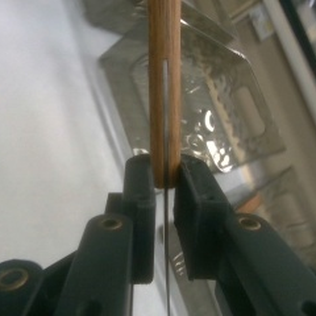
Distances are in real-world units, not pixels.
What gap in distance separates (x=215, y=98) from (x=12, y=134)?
368 mm

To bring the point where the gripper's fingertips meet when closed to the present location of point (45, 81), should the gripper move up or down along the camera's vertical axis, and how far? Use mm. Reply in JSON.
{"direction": "up", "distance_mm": 68}

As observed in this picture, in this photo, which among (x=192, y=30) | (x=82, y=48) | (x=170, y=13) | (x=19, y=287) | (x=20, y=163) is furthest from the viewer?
(x=192, y=30)

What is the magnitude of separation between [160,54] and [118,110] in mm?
198

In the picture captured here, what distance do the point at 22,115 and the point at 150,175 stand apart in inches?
5.84

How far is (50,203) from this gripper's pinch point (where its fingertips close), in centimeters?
11.0

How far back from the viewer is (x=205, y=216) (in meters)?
0.074

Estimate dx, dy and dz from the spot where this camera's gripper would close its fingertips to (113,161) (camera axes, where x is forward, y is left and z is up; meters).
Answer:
(0.140, 0.040, 0.004)

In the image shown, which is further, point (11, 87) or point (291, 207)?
point (291, 207)

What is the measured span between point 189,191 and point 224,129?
0.418m

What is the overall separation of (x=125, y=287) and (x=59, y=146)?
0.179 metres

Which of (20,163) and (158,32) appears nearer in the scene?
(158,32)

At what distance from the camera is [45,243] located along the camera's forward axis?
6.97 inches

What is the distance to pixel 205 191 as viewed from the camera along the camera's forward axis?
0.257ft

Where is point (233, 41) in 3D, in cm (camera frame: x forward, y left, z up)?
(45.6, -11.7, 18.3)

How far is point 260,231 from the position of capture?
0.067 metres

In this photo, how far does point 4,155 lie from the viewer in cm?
17.5

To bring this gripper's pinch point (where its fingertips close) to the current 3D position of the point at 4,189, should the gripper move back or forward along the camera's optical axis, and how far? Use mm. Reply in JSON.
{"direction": "forward", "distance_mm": 56}

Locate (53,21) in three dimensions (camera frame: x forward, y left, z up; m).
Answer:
(0.255, 0.096, 0.125)

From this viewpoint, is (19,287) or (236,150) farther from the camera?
(236,150)

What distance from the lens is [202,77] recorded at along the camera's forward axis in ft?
1.584

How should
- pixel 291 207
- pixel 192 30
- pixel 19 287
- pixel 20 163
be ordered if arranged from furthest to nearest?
pixel 291 207
pixel 192 30
pixel 20 163
pixel 19 287

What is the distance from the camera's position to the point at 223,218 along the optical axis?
7.3 cm

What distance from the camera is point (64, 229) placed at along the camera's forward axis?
191mm

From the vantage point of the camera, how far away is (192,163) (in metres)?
0.095

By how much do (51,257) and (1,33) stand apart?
6.58 inches

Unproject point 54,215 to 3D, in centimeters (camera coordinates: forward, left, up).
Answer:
(18.9, 7.0, -3.9)
